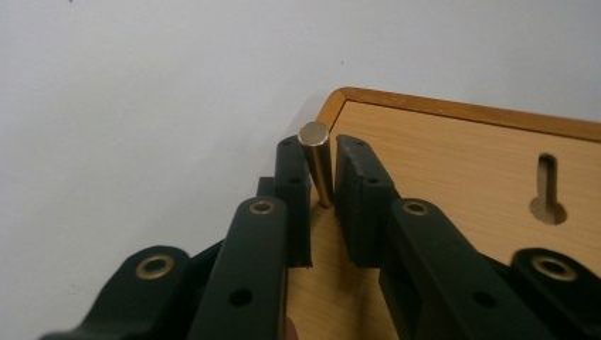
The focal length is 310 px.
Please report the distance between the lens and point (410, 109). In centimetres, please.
14.8 cm from the camera.
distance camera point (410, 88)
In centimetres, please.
Around 17.9 cm.
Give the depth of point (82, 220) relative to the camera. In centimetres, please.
Roughly 11.6 cm from the viewpoint.
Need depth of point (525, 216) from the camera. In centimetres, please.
Estimated at 10.7 cm.
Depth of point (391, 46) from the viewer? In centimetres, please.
It's 19.3 cm away.
